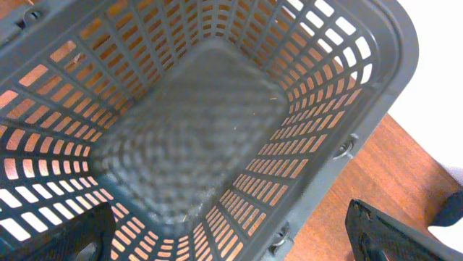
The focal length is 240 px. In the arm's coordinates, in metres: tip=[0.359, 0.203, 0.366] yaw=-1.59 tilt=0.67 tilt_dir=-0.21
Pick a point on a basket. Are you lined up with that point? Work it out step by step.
Basket: pixel (326, 80)
Going straight down, the gripper lands at: (203, 185)
Error right in the picture ≈ 0.179 m
Error up in the picture ≈ 0.161 m
Picture right, in the arm's axes = (cos(yaw), sin(yaw)) = (cos(-1.59), sin(-1.59)) = (-0.019, -1.000)
Picture up, in the arm's axes = (-sin(yaw), cos(yaw)) = (1.000, -0.019)
Move = error right × picture right + error up × picture up = 0.179 × (-0.019, -1.000) + 0.161 × (1.000, -0.019) = (0.158, -0.182) m
New position = tip + move = (0.359, 0.203) + (0.158, -0.182) = (0.517, 0.021) m
Distance to move = √(0.158² + (-0.182)²) = 0.241 m
Lined up (within 0.02 m)? 0.241 ≥ 0.02, so no
